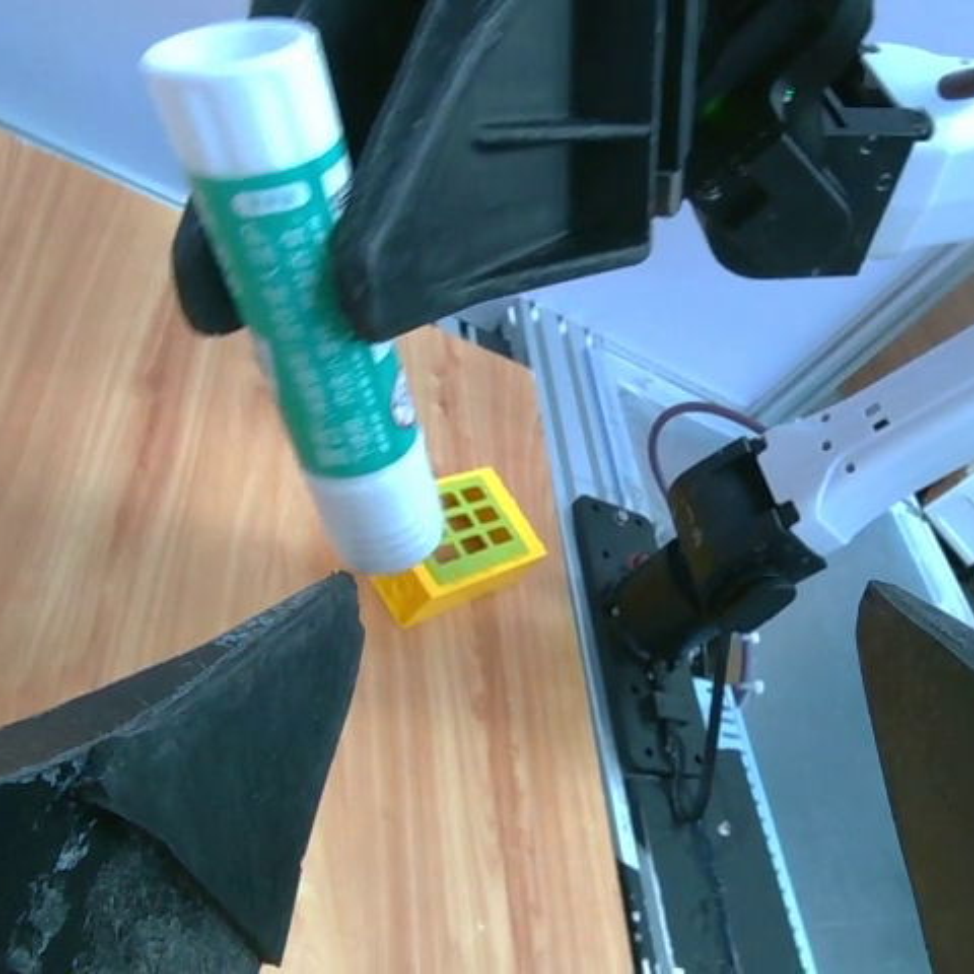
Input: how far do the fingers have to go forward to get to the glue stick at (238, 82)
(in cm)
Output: About 1.4 centimetres
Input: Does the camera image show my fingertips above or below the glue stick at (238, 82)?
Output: Below
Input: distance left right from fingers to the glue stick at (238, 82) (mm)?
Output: 40 millimetres left
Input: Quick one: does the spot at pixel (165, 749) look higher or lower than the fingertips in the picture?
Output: Lower
